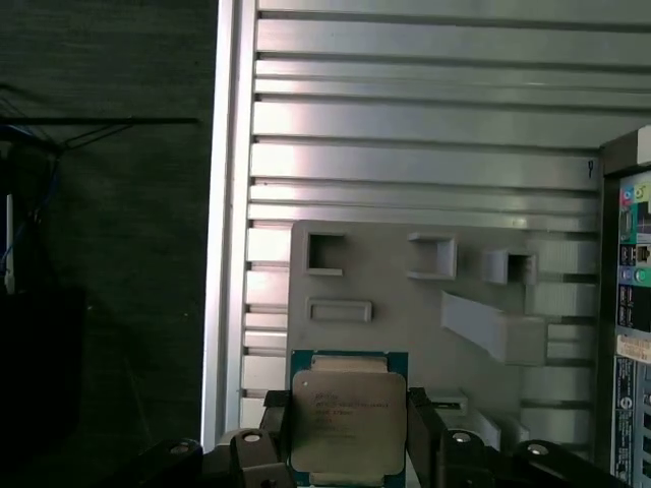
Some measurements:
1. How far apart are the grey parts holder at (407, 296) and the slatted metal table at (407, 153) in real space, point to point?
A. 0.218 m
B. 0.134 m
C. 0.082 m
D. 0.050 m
B
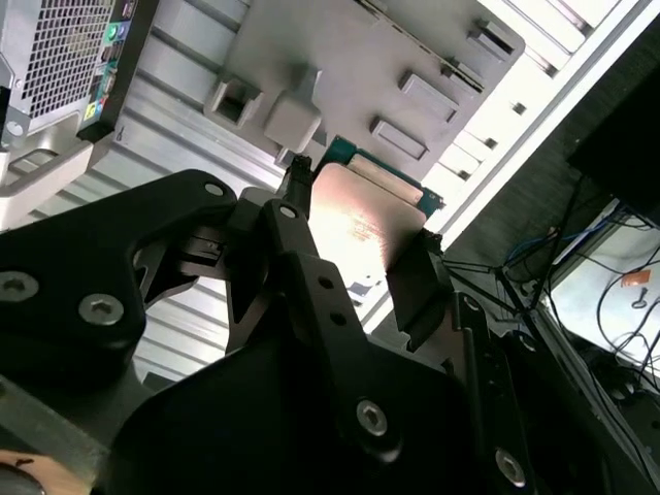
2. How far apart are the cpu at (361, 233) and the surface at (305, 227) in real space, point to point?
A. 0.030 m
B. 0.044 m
B
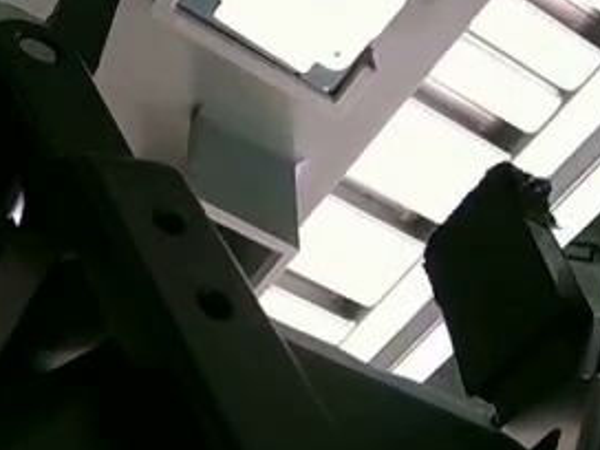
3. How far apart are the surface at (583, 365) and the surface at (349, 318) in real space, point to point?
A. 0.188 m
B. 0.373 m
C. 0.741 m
A
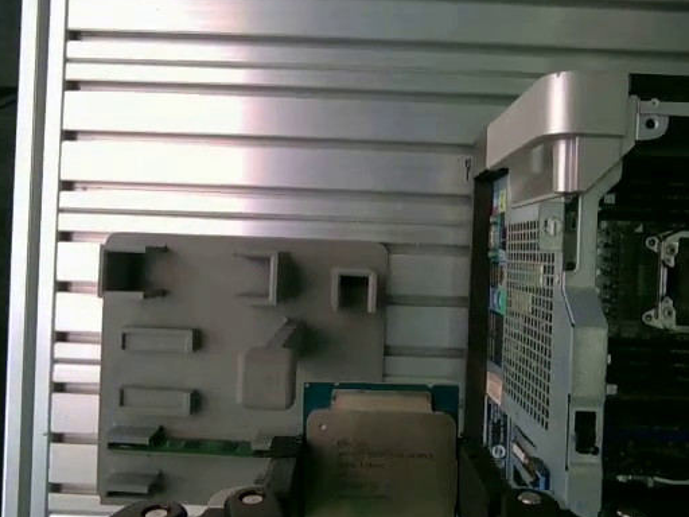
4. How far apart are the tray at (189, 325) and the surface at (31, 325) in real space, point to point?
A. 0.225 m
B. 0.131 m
B
